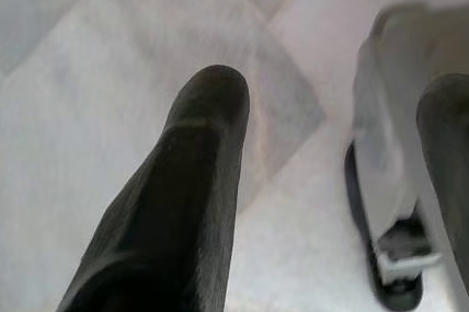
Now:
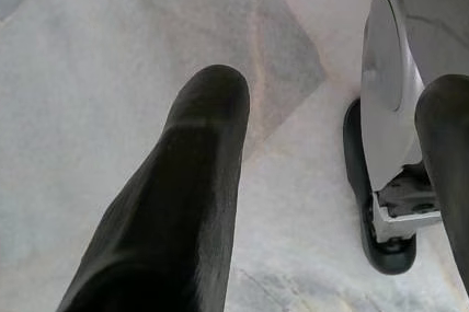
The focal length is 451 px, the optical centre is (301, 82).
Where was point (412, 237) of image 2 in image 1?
[417, 276]
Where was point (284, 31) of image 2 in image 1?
[282, 74]
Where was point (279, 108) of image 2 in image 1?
[281, 150]
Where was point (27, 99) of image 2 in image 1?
[35, 150]
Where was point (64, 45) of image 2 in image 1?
[69, 96]
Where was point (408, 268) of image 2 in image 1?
[415, 306]
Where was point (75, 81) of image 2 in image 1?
[80, 131]
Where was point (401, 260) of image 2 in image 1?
[408, 299]
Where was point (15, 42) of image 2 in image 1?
[22, 95]
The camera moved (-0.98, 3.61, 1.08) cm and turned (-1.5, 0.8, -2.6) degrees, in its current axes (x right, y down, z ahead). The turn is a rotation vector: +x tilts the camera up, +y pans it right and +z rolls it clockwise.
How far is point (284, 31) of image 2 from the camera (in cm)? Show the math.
Match in image 1: (282, 74)
Lens distortion: small
Without the rotation = (282, 74) rotated by (1.5, -0.8, 2.6) degrees = (276, 61)
Shift in y = 61 - 31 = 30 px
Pixels from centre = 61 - 82 = -21 px
Depth = (focal length * move down - pixels from centre * move ahead) / shift = (451 * 3.61 - (-21) * 1.08) / 30 = (1628.11 - (-22.68)) / 30 = 1650.79 / 30 = 55.0 cm
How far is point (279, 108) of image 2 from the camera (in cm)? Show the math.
Match in image 1: (281, 150)
Lens distortion: small
Without the rotation = (281, 150) rotated by (1.5, -0.8, 2.6) degrees = (272, 137)
Shift in y = 137 - 108 = 29 px
Pixels from centre = 137 - 82 = 55 px
Depth = (focal length * move down - pixels from centre * move ahead) / shift = (451 * 3.61 - 55 * 1.08) / 29 = (1628.11 - 59.4) / 29 = 1568.71 / 29 = 54.1 cm
